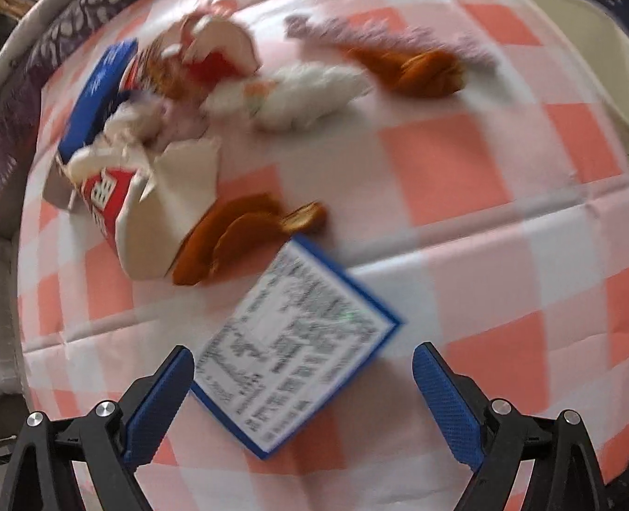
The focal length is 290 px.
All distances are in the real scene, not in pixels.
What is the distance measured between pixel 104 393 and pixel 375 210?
0.733 ft

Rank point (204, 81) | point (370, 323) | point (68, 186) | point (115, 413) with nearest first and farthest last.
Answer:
point (115, 413) → point (370, 323) → point (204, 81) → point (68, 186)

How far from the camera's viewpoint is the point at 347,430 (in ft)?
0.389

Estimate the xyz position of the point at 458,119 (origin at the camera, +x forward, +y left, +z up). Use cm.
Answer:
(12.9, -7.8, 7.4)

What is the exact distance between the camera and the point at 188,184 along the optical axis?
0.141 metres

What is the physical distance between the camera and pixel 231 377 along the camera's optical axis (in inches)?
4.43

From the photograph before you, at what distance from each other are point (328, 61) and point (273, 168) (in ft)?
0.271

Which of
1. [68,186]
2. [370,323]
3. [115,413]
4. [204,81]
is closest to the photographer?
[115,413]

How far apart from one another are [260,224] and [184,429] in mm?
130

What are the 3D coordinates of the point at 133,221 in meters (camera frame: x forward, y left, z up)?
(0.103, 0.075, 0.015)

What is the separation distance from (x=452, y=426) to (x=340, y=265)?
84 mm

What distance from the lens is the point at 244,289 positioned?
14.0 cm

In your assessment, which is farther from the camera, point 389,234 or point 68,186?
point 68,186

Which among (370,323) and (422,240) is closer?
(370,323)

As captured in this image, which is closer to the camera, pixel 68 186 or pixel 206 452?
pixel 206 452

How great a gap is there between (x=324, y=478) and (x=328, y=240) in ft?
0.405

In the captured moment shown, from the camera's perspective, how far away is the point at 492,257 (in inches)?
4.60

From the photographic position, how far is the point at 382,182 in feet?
0.436

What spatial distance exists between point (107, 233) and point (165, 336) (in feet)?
0.234

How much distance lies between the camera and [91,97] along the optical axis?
141mm

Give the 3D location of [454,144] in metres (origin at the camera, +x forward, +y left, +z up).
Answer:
(0.128, -0.072, 0.058)

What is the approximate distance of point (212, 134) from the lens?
0.525 ft

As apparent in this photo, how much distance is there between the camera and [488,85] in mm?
127
